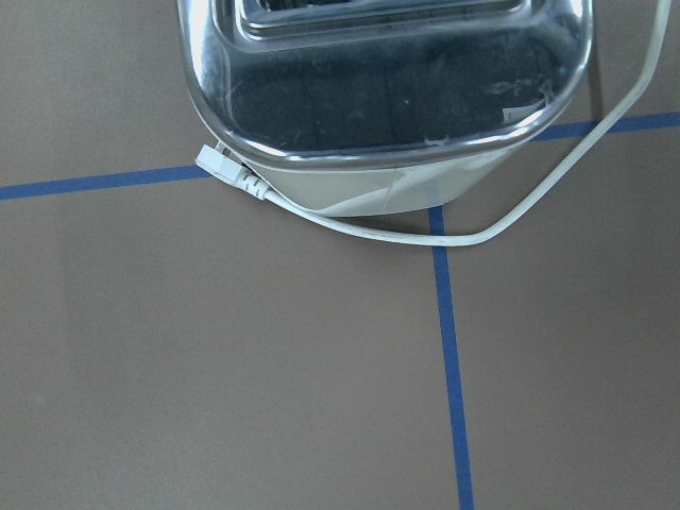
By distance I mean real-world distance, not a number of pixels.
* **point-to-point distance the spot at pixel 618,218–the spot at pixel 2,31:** 0.486 metres
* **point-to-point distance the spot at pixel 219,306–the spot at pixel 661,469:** 0.333 metres
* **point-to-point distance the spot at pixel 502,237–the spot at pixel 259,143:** 0.227 metres
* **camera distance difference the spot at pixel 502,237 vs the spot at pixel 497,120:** 0.179 metres
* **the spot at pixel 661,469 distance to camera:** 0.342 metres
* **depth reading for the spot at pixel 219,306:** 0.365 metres
